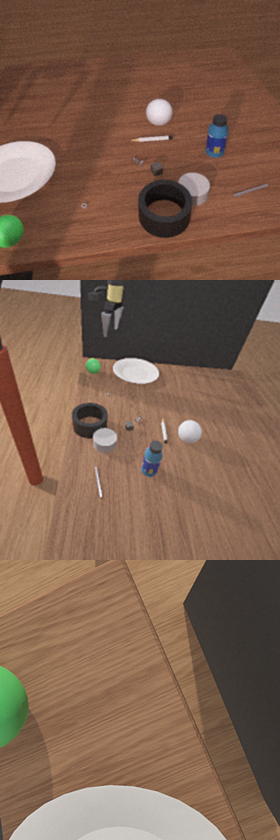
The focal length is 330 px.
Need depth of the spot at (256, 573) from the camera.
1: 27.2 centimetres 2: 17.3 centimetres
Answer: 1
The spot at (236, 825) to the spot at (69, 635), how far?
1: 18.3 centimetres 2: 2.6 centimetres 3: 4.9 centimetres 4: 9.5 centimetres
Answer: 1
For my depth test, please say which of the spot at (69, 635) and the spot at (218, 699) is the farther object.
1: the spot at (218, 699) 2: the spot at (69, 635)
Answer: 1
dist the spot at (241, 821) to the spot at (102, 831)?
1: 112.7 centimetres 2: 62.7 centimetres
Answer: 1
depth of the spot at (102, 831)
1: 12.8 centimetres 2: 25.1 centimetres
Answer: 2
